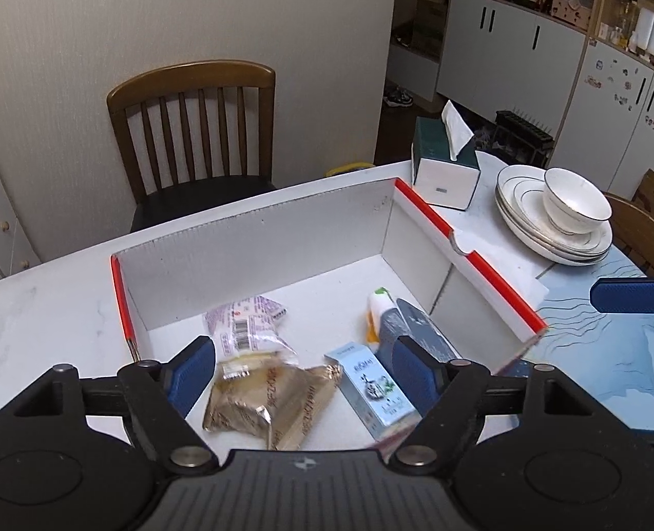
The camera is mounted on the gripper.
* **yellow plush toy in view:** No
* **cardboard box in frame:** Yes
